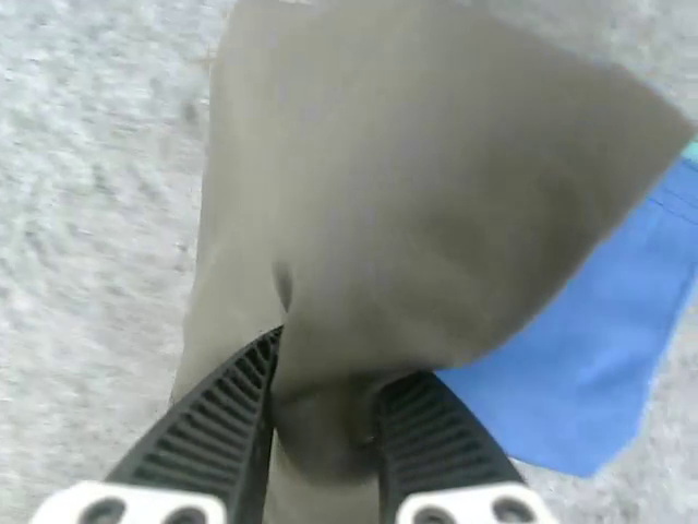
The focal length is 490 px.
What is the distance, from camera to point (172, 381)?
10.30 inches

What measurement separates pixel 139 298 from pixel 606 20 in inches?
10.94

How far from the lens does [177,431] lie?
0.091 metres

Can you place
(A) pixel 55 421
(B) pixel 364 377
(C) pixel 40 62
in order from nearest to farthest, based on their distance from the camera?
(B) pixel 364 377 < (C) pixel 40 62 < (A) pixel 55 421

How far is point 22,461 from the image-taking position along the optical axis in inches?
10.29

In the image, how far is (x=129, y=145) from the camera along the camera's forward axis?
0.778 ft

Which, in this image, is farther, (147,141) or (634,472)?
(634,472)

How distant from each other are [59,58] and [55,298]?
0.115 m

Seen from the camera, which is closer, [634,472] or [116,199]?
[116,199]

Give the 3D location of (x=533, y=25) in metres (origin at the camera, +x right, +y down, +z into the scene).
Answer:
(0.087, -0.119, 0.248)

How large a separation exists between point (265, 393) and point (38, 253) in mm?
196

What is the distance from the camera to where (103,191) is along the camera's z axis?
240 millimetres

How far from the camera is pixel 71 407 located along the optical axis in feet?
0.848

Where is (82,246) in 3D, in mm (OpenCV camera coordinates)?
(-137, -8, 243)

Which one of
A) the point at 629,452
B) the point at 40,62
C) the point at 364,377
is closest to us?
the point at 364,377

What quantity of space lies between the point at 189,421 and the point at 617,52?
27.0 centimetres

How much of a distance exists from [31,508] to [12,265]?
0.445 ft

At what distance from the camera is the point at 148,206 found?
0.798 feet

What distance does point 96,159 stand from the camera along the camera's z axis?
23.7 cm

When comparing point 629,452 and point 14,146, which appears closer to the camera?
point 14,146

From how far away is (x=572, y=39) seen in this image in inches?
9.90

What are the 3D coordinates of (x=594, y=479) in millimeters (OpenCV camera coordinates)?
(145, 133, 304)

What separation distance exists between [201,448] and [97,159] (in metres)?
0.196
